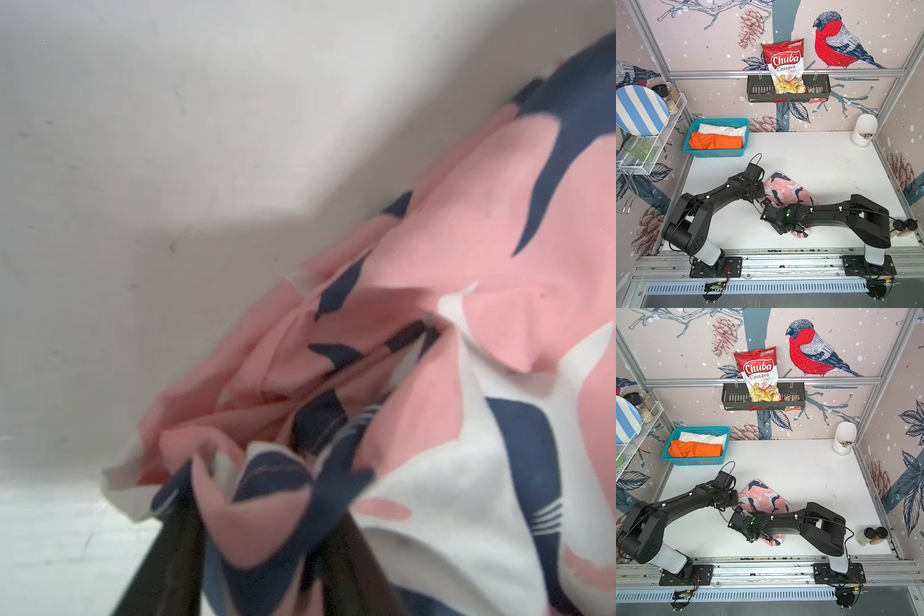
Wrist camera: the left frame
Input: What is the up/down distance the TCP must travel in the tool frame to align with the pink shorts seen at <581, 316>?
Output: Up 0.7 in
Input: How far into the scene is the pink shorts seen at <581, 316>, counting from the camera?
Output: 5.2 in
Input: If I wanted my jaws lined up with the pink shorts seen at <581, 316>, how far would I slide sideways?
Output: Right 3.9 in
